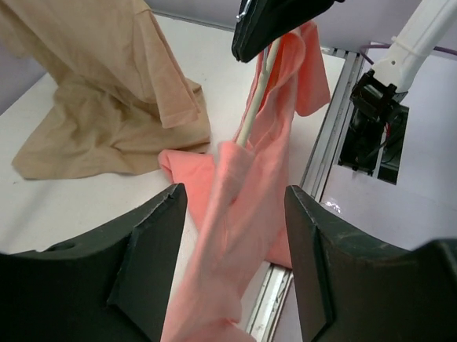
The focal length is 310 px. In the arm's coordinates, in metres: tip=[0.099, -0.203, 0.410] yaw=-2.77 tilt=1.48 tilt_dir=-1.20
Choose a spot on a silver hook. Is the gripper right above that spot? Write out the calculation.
Silver hook: at (241, 16)
Spot straight below the gripper: (246, 311)
Gap right in the image ≈ 0.003 m
Gap up in the image ≈ 0.118 m
Image right, in the arm's axes = (cos(yaw), sin(yaw)) = (cos(-2.77), sin(-2.77)) = (-0.932, -0.363)
Image up, in the arm's axes = (-sin(yaw), cos(yaw)) = (0.363, -0.932)
Move = gap right * image right + gap up * image up = 0.003 * (-0.932, -0.363) + 0.118 * (0.363, -0.932) = (0.040, -0.111) m
New position = tip + move = (0.099, -0.203) + (0.040, -0.111) = (0.139, -0.314) m
Distance to move = sqrt(0.040^2 + (-0.111)^2) = 0.118 m
Lined up (within 0.02 m)? 0.118 >= 0.02, so no
